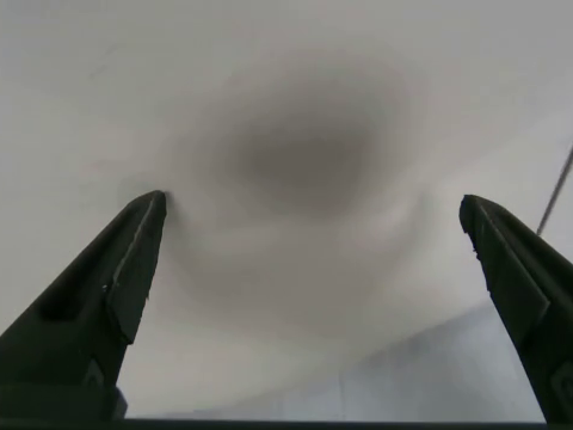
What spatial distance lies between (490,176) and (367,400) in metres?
0.511

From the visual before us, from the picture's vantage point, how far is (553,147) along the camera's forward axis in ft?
0.680

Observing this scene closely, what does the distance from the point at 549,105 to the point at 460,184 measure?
63 millimetres

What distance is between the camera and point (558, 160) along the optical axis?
21.8 cm

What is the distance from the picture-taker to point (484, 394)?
56.1 cm

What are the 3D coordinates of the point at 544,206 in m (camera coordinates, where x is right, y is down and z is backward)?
(0.179, -0.006, -0.266)

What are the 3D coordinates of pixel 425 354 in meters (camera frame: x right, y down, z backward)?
(0.219, 0.219, -0.609)

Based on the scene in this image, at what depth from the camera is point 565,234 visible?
318 mm

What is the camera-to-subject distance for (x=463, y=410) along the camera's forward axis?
1.855 ft

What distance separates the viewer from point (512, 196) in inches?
9.76

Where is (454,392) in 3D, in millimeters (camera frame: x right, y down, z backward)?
(252, 266, -578)

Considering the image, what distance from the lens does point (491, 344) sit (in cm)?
57.6

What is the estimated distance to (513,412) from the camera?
1.777ft

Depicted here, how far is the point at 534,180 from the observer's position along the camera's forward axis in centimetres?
23.5
